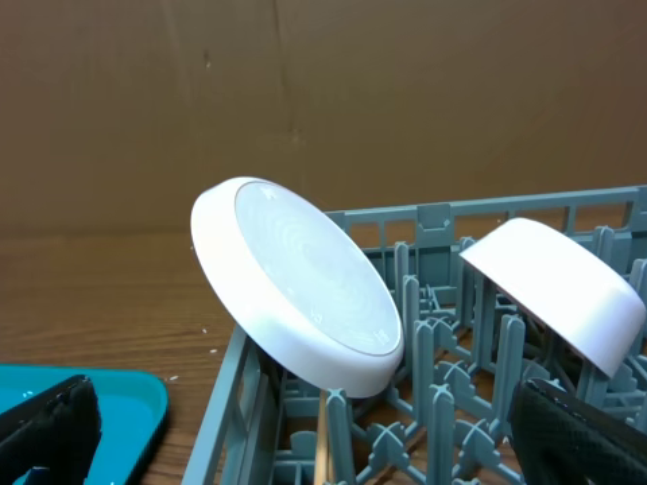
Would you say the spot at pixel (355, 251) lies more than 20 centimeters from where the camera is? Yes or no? yes
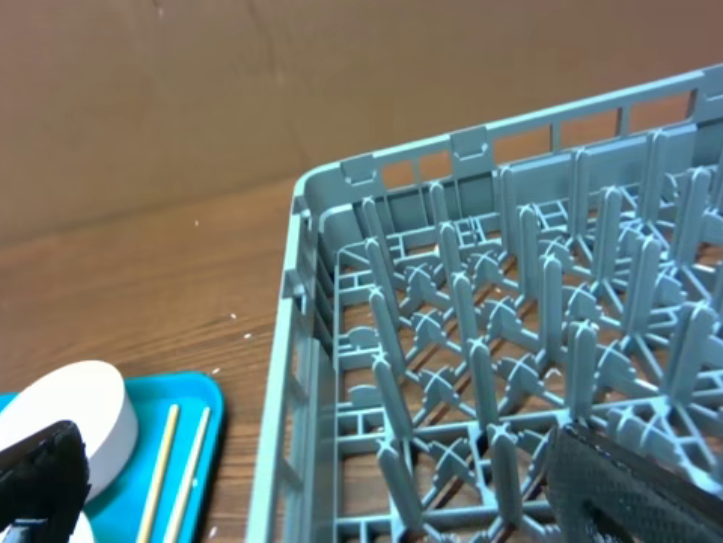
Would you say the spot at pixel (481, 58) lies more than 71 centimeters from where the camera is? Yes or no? no
